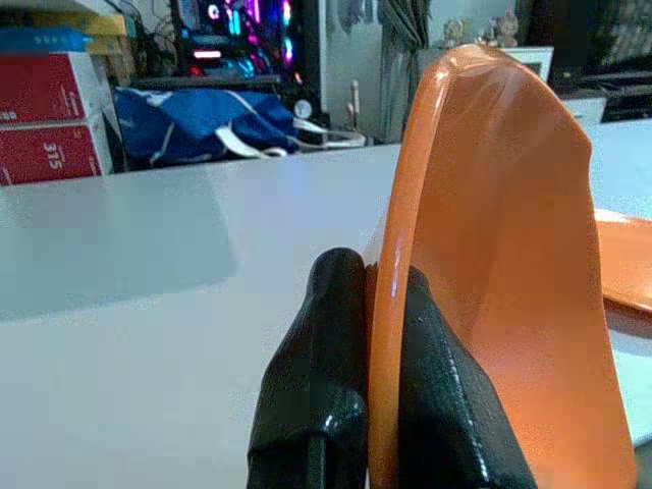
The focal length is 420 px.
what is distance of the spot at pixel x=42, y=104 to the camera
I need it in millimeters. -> 619 millimeters.
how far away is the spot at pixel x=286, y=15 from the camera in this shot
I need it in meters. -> 1.185 meters.
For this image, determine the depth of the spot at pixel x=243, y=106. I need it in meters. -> 0.857 meters.
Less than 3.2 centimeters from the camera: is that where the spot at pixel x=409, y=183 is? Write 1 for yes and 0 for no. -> 0
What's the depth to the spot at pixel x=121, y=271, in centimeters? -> 39.7 centimeters.
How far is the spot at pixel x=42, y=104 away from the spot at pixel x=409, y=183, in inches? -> 28.9 inches.
